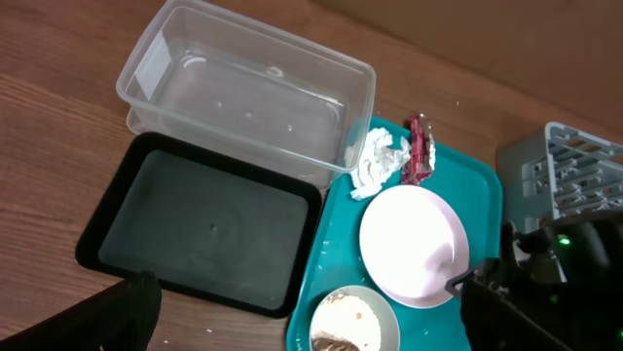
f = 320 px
**How far is the surface at 582,161 from me, looking through this camera, in millimeters? Use a full sentence.**
Measured from the camera, the surface at 582,161 is 587 mm away.

**So which is further, the surface at 282,233 or the surface at 145,286? Use a full sentence.**
Comparing the surface at 145,286 and the surface at 282,233, the more distant object is the surface at 282,233.

**please estimate depth for the surface at 280,125
Answer in millimeters. Use a full sentence.**
From the viewpoint of this photo, the surface at 280,125 is 515 mm away.

**The surface at 412,250 nearer to the lens than the surface at 595,98? Write 1 for yes and 0 for no.**
1

**Tell me the distance from the camera to the surface at 451,259. Answer in millimeters. Use a full sentence.**
The surface at 451,259 is at a depth of 507 mm.

